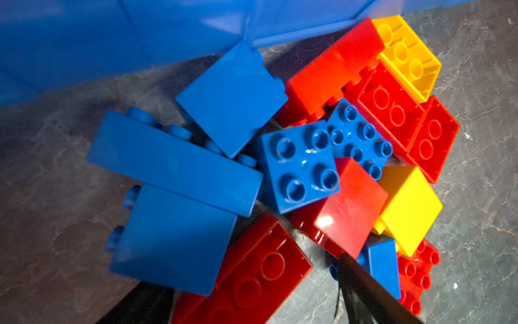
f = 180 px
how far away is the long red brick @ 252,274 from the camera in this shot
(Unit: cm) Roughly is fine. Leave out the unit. 9
